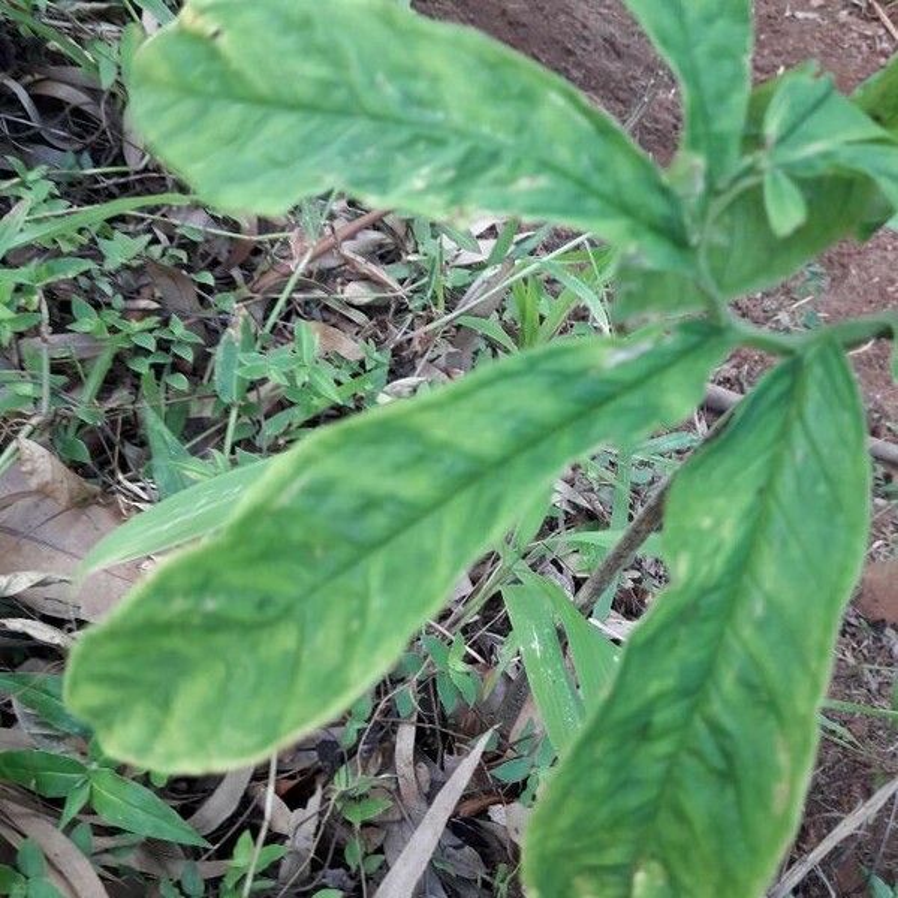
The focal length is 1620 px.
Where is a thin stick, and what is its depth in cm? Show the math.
Pixel: (264, 825)
Opposite edges: (247, 897), (276, 752)
Size in pixels = √((276 - 247)² + (897 - 752)²) = 148 px
True size ≈ 6.8 cm
Distance from the camera = focal length × true size / size in pixels = 1620 × 6.8 / 148 = 74.4 cm
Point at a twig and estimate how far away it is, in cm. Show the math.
Pixel: (624, 548)
Opposite edges: (579, 608), (671, 479)
Size in pixels = √((671 - 579)² + (608 - 479)²) = 158 px
True size ≈ 5.9 cm
Distance from the camera = focal length × true size / size in pixels = 1620 × 5.9 / 158 = 60.5 cm
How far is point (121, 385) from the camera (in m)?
0.924
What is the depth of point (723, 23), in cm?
52.1
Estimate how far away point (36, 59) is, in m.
1.037
